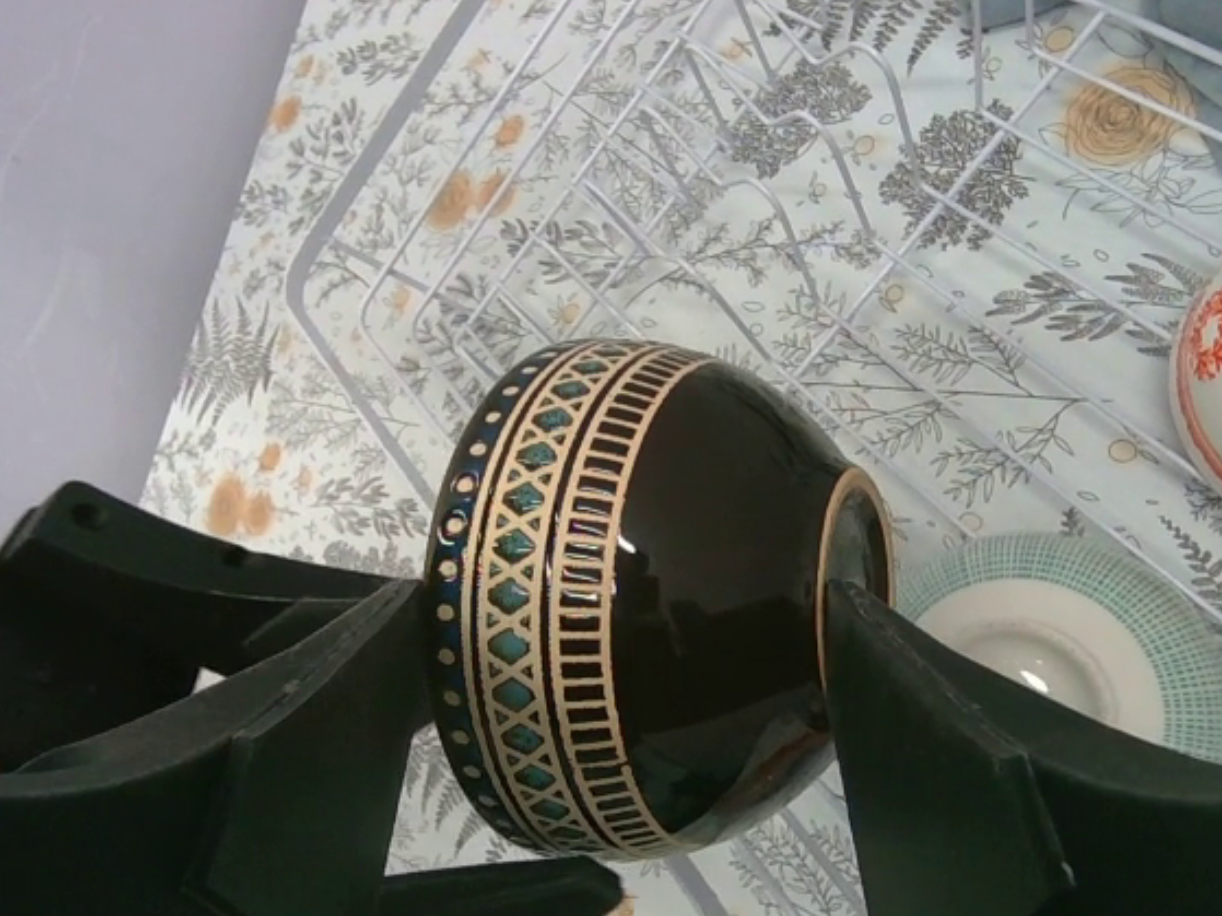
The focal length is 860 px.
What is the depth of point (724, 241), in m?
0.402
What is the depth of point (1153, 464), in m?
0.289
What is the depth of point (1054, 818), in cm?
6.9
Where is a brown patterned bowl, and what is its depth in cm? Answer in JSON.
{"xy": [645, 517], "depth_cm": 13.5}
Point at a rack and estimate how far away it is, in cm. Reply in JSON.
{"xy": [733, 160], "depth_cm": 40.7}
